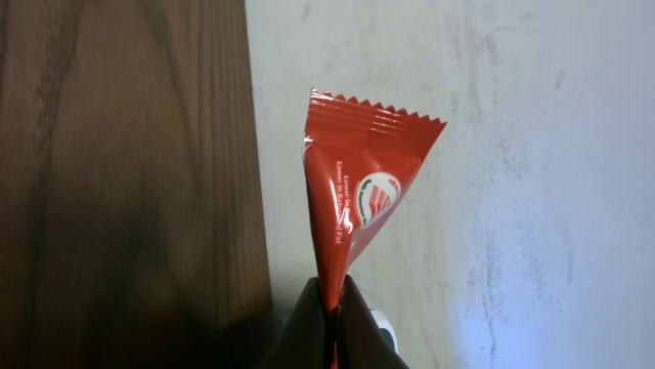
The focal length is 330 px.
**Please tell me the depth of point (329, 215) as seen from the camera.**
3.3 in.

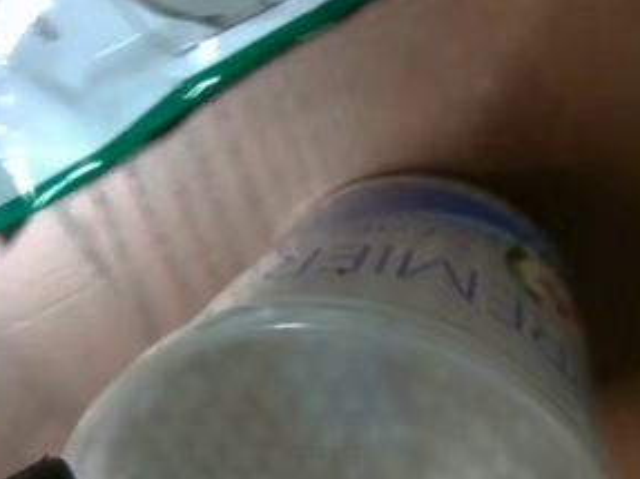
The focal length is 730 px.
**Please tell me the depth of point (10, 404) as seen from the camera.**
7.8 in.

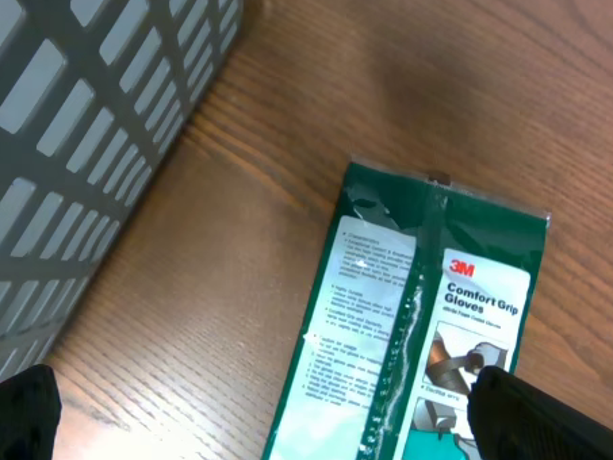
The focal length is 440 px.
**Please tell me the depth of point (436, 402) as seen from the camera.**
10.7 in.

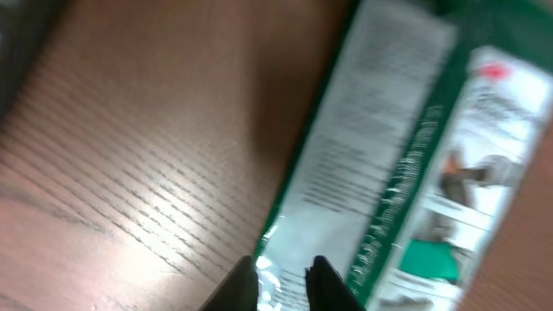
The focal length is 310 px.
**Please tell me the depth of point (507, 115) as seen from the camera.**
6.8 in.

